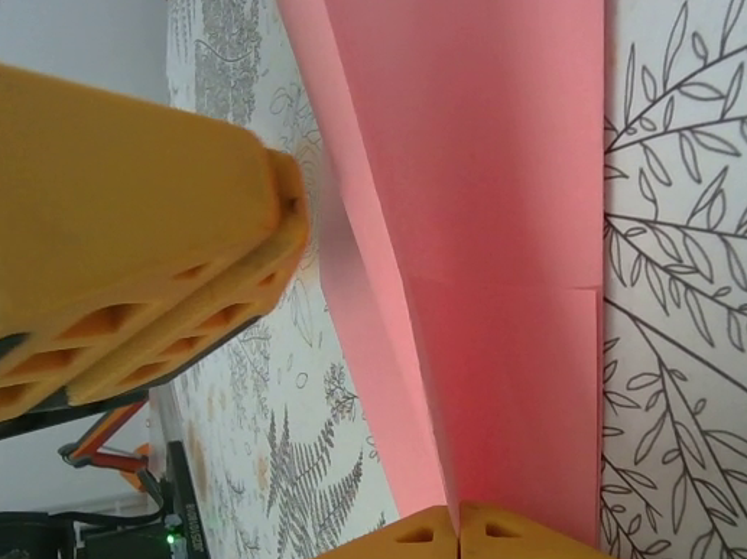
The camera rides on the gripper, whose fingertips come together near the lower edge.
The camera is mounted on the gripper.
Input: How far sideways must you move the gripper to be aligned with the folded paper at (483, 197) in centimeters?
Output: right: 0.4
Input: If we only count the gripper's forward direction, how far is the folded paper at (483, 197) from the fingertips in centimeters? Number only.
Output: 2.8
